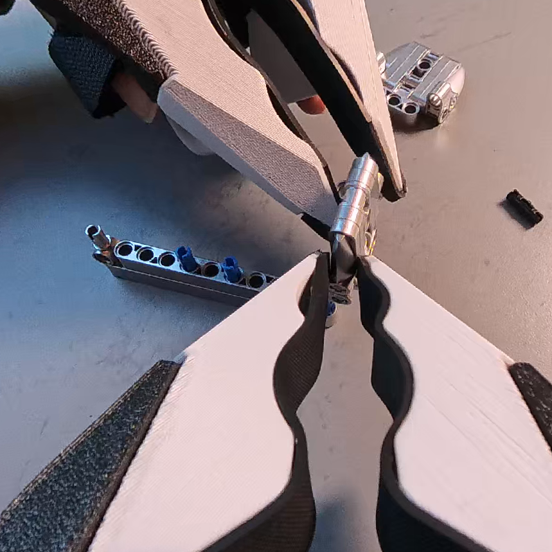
The spot at pixel (229, 175) lies at roughly 22.0cm from the camera.
The spot at pixel (464, 231) lies at roughly 19.2cm from the camera.
The spot at pixel (33, 69) lies at roughly 26.3cm from the camera.
The spot at pixel (41, 177) lies at roughly 23.2cm from the camera.
The spot at pixel (182, 187) lies at roughly 22.0cm from the camera.
The spot at pixel (159, 55) lies at roughly 14.2cm from the camera.
The spot at pixel (159, 55) and the spot at pixel (229, 175) are 8.0cm apart.
The distance between the camera and the spot at pixel (541, 483) comes out to 6.6cm.
